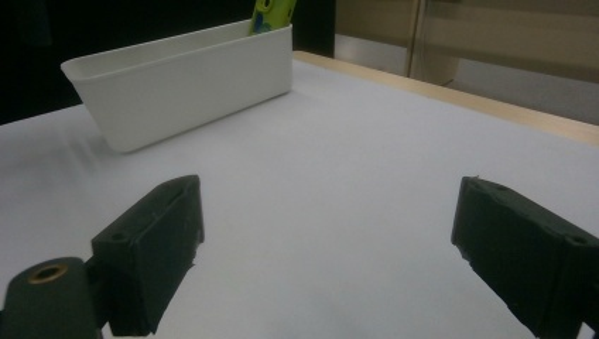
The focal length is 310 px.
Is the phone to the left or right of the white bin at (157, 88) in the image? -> Right
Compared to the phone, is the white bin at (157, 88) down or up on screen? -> Down
